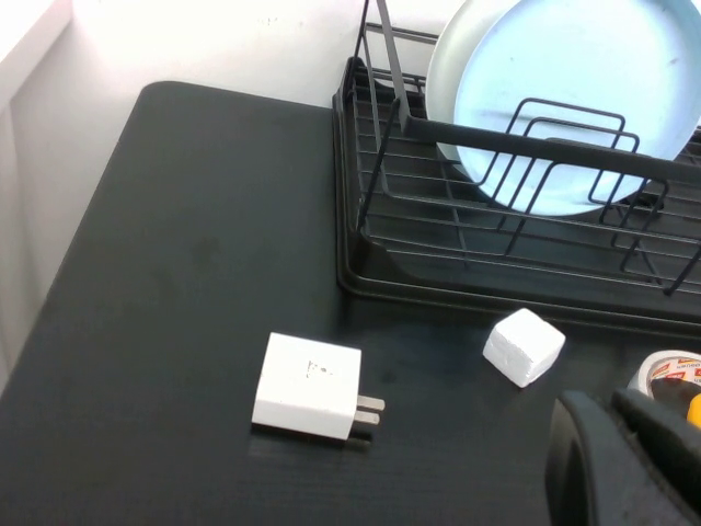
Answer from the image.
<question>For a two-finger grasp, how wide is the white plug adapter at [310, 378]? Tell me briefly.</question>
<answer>Roughly 1.9 inches.</answer>
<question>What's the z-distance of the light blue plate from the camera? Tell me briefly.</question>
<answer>Approximately 18.4 inches.</answer>
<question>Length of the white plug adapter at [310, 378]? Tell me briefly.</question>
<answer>Roughly 2.7 inches.</answer>
